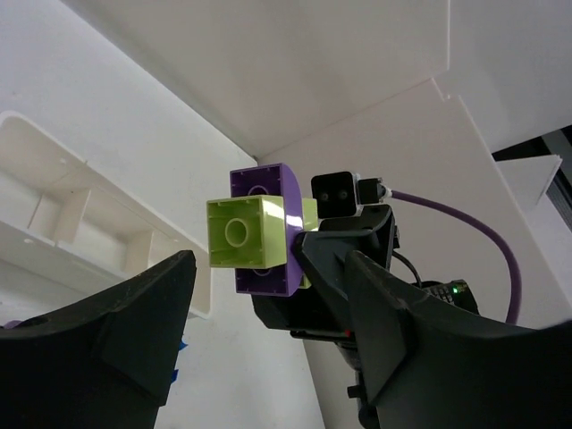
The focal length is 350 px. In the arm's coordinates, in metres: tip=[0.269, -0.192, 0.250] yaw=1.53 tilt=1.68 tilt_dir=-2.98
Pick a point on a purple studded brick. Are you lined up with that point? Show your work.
Purple studded brick: at (274, 179)
Going straight down, the gripper lands at: (266, 260)
Offset right in the picture ≈ -0.014 m, after correcting for the viewing angle (in raw pixels, the point is right of the landing spot)
Offset up in the picture ≈ 0.039 m
Picture right, in the arm's axes = (cos(yaw), sin(yaw)) = (cos(1.53), sin(1.53)) = (0.041, 0.999)
Picture up, in the arm's axes = (-sin(yaw), cos(yaw)) = (-0.999, 0.041)
Move = offset right * picture right + offset up * picture up = -0.014 * (0.041, 0.999) + 0.039 * (-0.999, 0.041) = (-0.040, -0.012) m
Goal = tip + move = (0.269, -0.192) + (-0.040, -0.012) = (0.229, -0.204) m
Distance to move = sqrt((-0.040)^2 + (-0.012)^2) = 0.042 m
Lined up (within 0.02 m)? 0.042 >= 0.02, so no
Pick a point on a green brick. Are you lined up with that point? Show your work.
Green brick: at (247, 230)
Going straight down, the gripper lands at: (266, 260)
Offset right in the picture ≈ -0.012 m
Offset up in the picture ≈ 0.010 m
Picture right, in the arm's axes = (cos(yaw), sin(yaw)) = (cos(1.53), sin(1.53)) = (0.041, 0.999)
Picture up, in the arm's axes = (-sin(yaw), cos(yaw)) = (-0.999, 0.041)
Move = offset right * picture right + offset up * picture up = -0.012 * (0.041, 0.999) + 0.010 * (-0.999, 0.041) = (-0.010, -0.012) m
Goal = tip + move = (0.269, -0.192) + (-0.010, -0.012) = (0.259, -0.204) m
Distance to move = sqrt((-0.010)^2 + (-0.012)^2) = 0.016 m
Lined up (within 0.02 m)? 0.016 < 0.02, so yes
